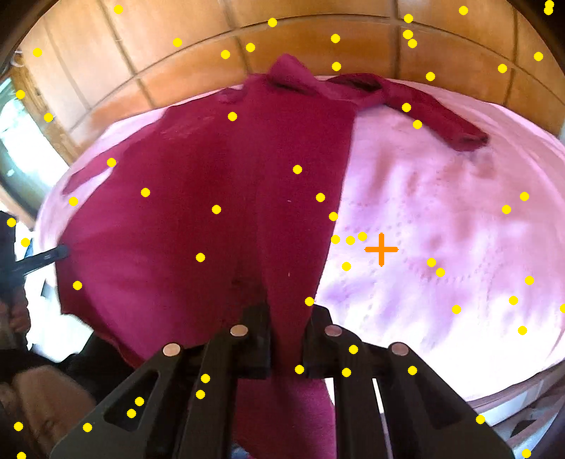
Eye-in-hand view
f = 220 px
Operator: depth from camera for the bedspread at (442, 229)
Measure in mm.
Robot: It's about 137 mm away.
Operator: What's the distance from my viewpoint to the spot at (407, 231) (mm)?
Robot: Looks like 143 mm.
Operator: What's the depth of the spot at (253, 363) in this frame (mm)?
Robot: The depth is 62 mm.
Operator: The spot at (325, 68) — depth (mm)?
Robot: Somewhere near 416 mm.
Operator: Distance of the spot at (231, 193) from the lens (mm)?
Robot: That's 173 mm.
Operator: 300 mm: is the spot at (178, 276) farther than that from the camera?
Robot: No.
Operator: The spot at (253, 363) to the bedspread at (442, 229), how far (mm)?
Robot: About 161 mm, straight-line.
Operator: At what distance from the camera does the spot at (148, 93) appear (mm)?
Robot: 522 mm or so.
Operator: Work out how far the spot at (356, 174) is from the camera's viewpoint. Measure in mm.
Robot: Its depth is about 176 mm.
